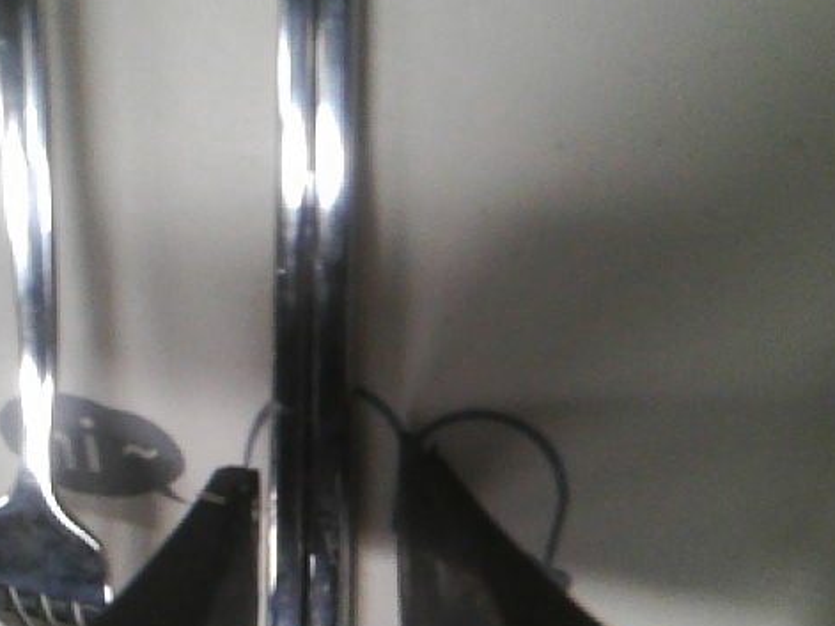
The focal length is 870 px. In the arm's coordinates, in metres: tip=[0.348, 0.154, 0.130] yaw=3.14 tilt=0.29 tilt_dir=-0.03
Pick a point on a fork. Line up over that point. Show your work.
Fork: pixel (27, 346)
Where the gripper would land: (359, 482)
Offset right in the image ≈ -0.050 m
Offset up in the image ≈ 0.019 m
Image right, in the arm's axes = (cos(yaw), sin(yaw)) = (cos(3.14), sin(3.14)) = (-1.000, 0.002)
Image up, in the arm's axes = (-sin(yaw), cos(yaw)) = (-0.002, -1.000)
Move = offset right × image right + offset up × image up = -0.050 × (-1.000, 0.002) + 0.019 × (-0.002, -1.000) = (0.050, -0.019) m
Goal = tip + move = (0.348, 0.154) + (0.050, -0.019) = (0.398, 0.135) m
Distance to move = √(0.050² + (-0.019)²) = 0.053 m
Lined up before moving (within 0.02 m)? 0.053 ≥ 0.02, so no
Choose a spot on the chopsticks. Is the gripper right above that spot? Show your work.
Chopsticks: pixel (314, 313)
Where the gripper would land: (359, 482)
Offset right in the image ≈ -0.006 m
Offset up in the image ≈ 0.026 m
Image right, in the arm's axes = (cos(yaw), sin(yaw)) = (cos(3.14), sin(3.14)) = (-1.000, 0.002)
Image up, in the arm's axes = (-sin(yaw), cos(yaw)) = (-0.002, -1.000)
Move = offset right × image right + offset up × image up = -0.006 × (-1.000, 0.002) + 0.026 × (-0.002, -1.000) = (0.006, -0.026) m
Goal = tip + move = (0.348, 0.154) + (0.006, -0.026) = (0.354, 0.128) m
Distance to move = √(0.006² + (-0.026)²) = 0.027 m
Lined up (within 0.02 m)? 0.027 ≥ 0.02, so no
